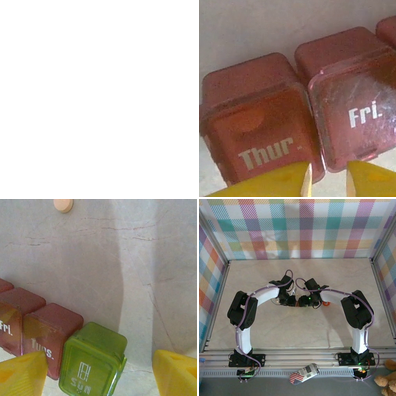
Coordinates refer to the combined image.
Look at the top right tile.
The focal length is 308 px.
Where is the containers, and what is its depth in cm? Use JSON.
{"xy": [346, 98], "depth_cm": 8.7}
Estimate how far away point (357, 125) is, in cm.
9.2
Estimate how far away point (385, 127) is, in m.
0.097
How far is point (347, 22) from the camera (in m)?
0.107
